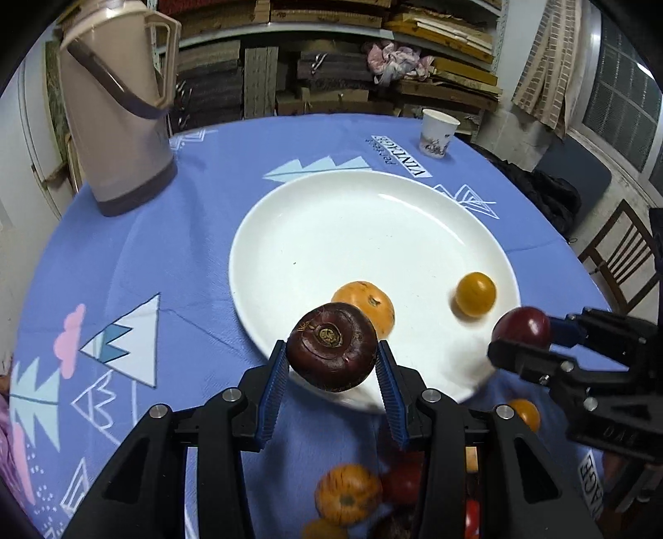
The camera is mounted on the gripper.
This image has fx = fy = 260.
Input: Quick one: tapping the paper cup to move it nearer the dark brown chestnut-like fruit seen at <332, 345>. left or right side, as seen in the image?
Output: right
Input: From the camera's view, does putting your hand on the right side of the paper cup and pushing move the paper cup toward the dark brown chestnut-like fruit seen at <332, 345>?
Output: yes
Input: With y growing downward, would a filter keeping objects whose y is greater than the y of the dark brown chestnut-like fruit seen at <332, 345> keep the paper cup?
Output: no
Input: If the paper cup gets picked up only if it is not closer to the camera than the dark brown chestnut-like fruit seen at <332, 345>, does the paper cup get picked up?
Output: yes
